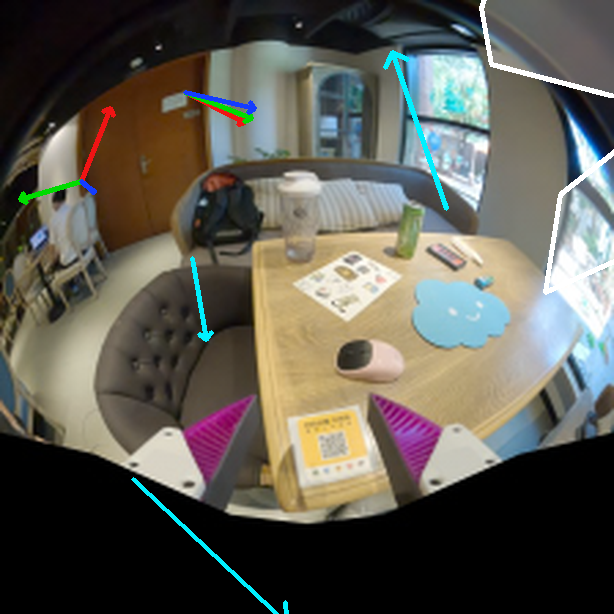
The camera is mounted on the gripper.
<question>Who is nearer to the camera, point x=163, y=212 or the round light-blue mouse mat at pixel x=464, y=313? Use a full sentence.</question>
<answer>Point x=163, y=212 and the round light-blue mouse mat at pixel x=464, y=313 differ in depth, and the closer of them is the round light-blue mouse mat at pixel x=464, y=313.</answer>
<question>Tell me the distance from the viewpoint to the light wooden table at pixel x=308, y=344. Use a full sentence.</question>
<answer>The camera is separated from the light wooden table at pixel x=308, y=344 by 39.9 cm.</answer>
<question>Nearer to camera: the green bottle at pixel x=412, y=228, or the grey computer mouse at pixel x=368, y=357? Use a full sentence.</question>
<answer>Of the green bottle at pixel x=412, y=228 and the grey computer mouse at pixel x=368, y=357, nearest the camera position is the grey computer mouse.</answer>
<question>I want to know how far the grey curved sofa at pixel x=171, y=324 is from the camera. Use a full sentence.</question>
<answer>The range from the camera to the grey curved sofa at pixel x=171, y=324 is 60.8 cm.</answer>
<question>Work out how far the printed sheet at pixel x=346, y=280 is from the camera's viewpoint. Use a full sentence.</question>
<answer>The estimated depth of the printed sheet at pixel x=346, y=280 from the camera is 52.5 cm.</answer>
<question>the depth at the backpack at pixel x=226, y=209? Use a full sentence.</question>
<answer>The z-distance from the camera to the backpack at pixel x=226, y=209 is 116.2 cm.</answer>
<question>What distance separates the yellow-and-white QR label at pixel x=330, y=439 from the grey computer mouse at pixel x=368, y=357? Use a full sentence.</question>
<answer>distance from the yellow-and-white QR label at pixel x=330, y=439 to the grey computer mouse at pixel x=368, y=357 is roughly 13.1 cm</answer>
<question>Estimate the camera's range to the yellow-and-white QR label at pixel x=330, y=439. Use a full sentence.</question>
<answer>From the lens, the yellow-and-white QR label at pixel x=330, y=439 is about 27.8 cm away.</answer>
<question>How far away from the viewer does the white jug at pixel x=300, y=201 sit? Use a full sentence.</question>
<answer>The distance between the lens and the white jug at pixel x=300, y=201 is 46.4 cm.</answer>
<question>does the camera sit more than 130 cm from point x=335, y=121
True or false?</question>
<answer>true</answer>
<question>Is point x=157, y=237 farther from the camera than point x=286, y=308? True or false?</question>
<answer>true</answer>
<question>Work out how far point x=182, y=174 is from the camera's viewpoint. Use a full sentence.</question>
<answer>The estimated depth of point x=182, y=174 from the camera is 224.1 cm.</answer>
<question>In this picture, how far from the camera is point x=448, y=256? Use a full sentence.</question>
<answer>Point x=448, y=256 is at a depth of 60.6 cm.</answer>
